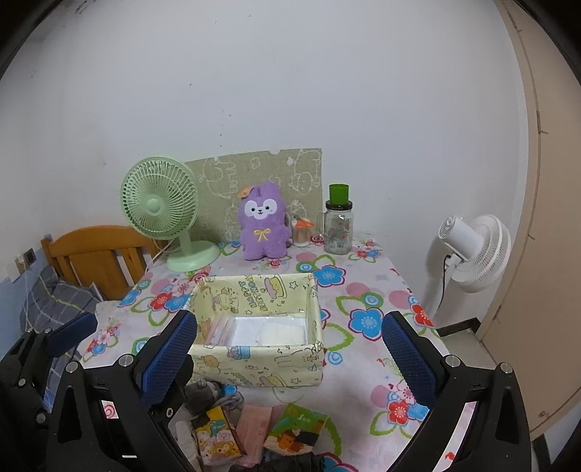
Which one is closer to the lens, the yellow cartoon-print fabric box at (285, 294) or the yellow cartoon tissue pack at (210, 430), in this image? yellow cartoon tissue pack
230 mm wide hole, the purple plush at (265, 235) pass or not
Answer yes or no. Yes.
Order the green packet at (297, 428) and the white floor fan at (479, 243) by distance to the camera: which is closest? green packet
